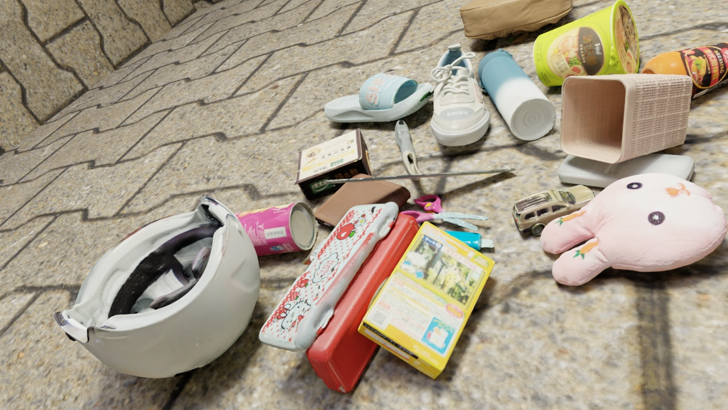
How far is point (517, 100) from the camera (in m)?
0.76
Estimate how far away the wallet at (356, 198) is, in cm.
74.0
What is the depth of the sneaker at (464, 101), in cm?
82.1
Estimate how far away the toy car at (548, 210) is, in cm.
58.3
